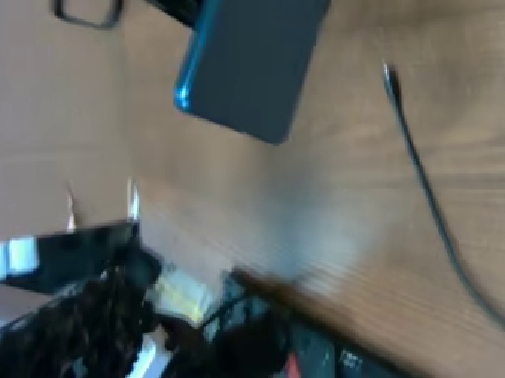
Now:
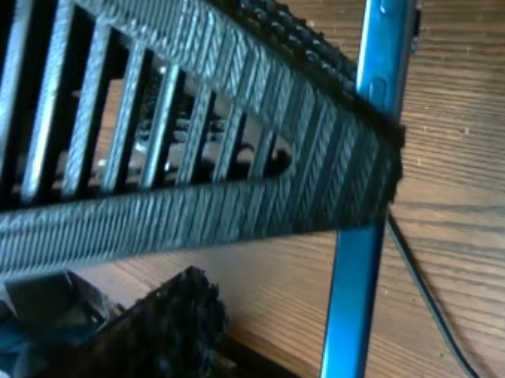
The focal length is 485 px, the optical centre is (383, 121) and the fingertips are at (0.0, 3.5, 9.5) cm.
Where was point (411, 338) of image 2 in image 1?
[427, 264]
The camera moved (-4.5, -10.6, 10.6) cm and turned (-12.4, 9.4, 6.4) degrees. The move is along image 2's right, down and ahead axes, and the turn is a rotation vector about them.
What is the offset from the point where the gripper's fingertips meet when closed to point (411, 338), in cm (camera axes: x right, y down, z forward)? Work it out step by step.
Same point in image 1: (427, 264)
Lens distortion: small
Corrected for the turn = (427, 264) rotated by (12.4, -9.4, -6.4) degrees = (356, 154)
Parallax in y = 154 - 338 = -184 px
Pixels from centre = 154 - 121 = 33 px
Depth = (focal length * move down - pixels from centre * move ahead) / parallax = (485 * (-10.6) - 33 * 10.6) / (-184) = (-5141 - 349.8) / (-184) = -5490.8 / (-184) = 29.8 cm
Right of the camera = (x - centre x) * depth / focal length = (411 - 383) * 29.8 / 485 = 1.7 cm
Down from the camera = (y - centre y) * depth / focal length = (338 - 121) * 29.8 / 485 = 13.3 cm
From the fingertips = (right, down, depth) - fingertips = (1.7, 13.3, 29.8) - (0.0, 3.5, 9.5) = (1.7, 9.8, 20.3) cm
If I closed now, would that point be between the fingertips? no
